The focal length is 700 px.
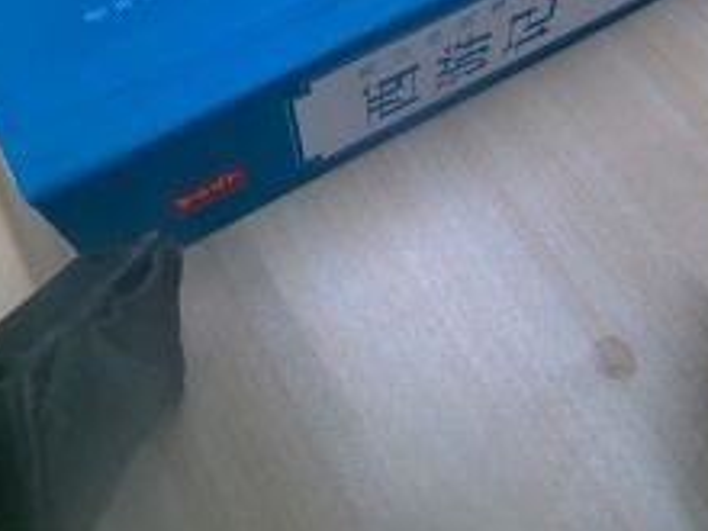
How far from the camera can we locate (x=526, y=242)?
0.108 metres

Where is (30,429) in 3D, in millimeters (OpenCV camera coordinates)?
(-28, 14, 63)

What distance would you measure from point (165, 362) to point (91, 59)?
0.128 feet

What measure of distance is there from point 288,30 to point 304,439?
5.5cm

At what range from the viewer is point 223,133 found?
0.092 meters

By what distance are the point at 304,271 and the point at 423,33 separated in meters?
0.040

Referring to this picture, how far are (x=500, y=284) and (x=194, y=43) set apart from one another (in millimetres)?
55

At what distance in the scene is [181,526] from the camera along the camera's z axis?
3.73 inches

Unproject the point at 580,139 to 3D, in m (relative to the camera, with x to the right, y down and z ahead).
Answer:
(0.039, -0.021, 0.116)

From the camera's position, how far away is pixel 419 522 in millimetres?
92

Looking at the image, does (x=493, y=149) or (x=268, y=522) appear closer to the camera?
(x=268, y=522)

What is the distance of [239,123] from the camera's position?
9.2 centimetres

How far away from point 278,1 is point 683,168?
0.070 m

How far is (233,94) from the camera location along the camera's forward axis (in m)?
0.088

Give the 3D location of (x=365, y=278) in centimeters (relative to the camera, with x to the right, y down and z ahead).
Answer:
(0.2, 0.2, 10.8)

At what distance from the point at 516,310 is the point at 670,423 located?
0.026 metres

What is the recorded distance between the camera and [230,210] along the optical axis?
0.362 feet

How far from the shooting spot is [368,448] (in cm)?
9.7

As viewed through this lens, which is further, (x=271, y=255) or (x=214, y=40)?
(x=271, y=255)

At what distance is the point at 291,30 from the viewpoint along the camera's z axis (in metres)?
0.091
